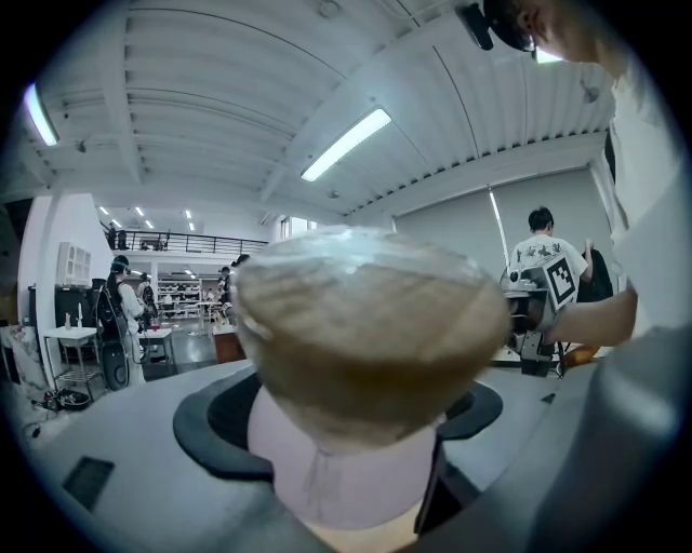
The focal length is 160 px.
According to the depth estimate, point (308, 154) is 1.73 m from the camera.
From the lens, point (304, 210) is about 2.91 m away.
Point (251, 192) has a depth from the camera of 2.23 m.
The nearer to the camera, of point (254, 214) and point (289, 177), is point (289, 177).
